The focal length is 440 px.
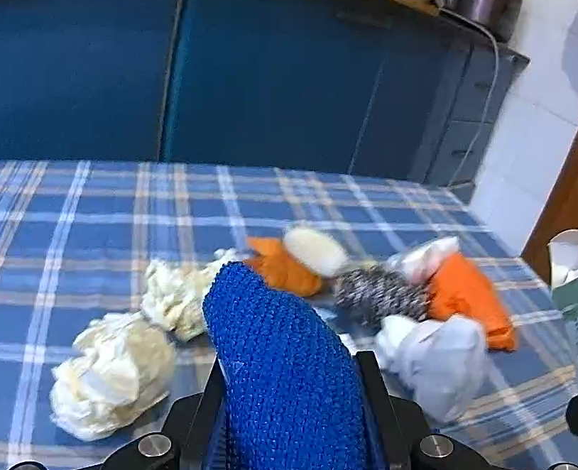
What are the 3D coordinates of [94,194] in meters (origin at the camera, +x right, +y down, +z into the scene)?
(-0.183, -0.039, 0.382)

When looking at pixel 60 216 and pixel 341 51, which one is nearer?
pixel 60 216

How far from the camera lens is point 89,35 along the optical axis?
1.566ft

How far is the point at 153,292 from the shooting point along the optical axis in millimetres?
258

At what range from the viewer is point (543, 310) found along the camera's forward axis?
367 millimetres

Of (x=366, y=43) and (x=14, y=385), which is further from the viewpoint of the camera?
(x=366, y=43)

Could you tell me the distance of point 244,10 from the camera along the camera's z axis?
0.599 m

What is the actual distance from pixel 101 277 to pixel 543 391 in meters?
0.335

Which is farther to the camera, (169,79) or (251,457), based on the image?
(169,79)

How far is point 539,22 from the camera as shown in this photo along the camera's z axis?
1206 millimetres

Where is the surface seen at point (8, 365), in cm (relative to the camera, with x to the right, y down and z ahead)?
(-16.3, 7.4, 20.8)

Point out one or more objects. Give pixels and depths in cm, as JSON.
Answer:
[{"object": "blue knitted cloth", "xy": [290, 387], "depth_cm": 9.0}, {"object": "white wad", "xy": [435, 363], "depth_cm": 21.3}, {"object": "steel scourer", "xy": [375, 292], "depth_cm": 28.4}, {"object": "checked table", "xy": [40, 260], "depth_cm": 28.9}]

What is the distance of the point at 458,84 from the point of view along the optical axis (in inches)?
43.43

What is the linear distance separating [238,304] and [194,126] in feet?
1.969

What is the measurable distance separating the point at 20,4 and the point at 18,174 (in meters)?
0.213

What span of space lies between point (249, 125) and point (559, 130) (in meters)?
1.134

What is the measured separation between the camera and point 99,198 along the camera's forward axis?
379 millimetres

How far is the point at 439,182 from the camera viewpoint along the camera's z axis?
52.60 inches
